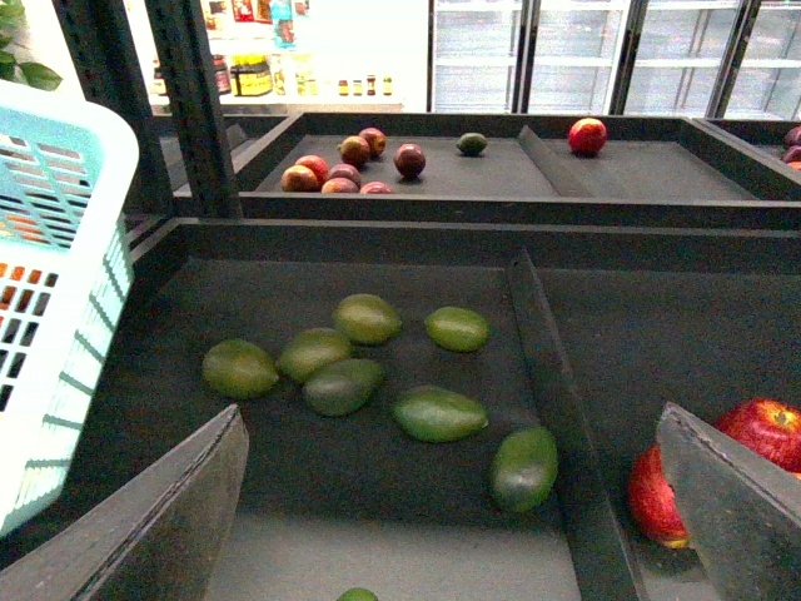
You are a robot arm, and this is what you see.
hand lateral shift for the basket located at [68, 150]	Left by 24.4 centimeters.
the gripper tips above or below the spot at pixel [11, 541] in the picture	Above.
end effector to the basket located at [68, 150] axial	28.0 centimeters.
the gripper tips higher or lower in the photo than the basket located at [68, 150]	Lower.
